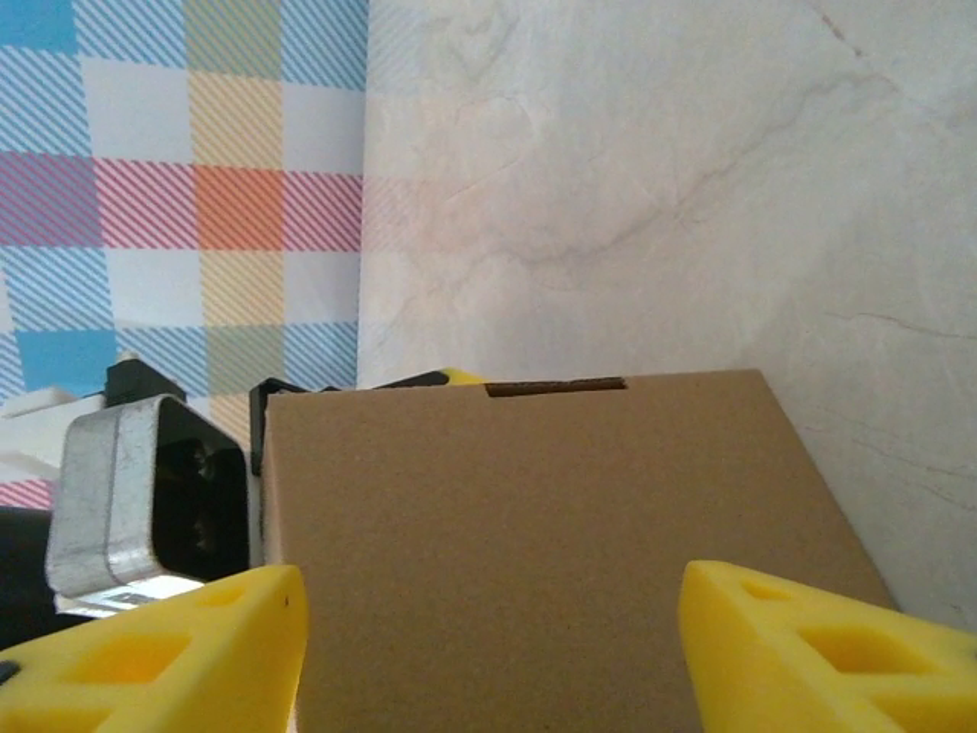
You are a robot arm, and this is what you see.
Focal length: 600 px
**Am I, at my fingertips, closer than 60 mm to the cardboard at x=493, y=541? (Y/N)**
Y

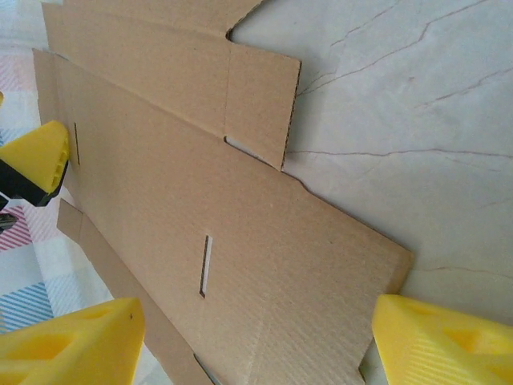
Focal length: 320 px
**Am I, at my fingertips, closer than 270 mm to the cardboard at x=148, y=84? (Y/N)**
Y

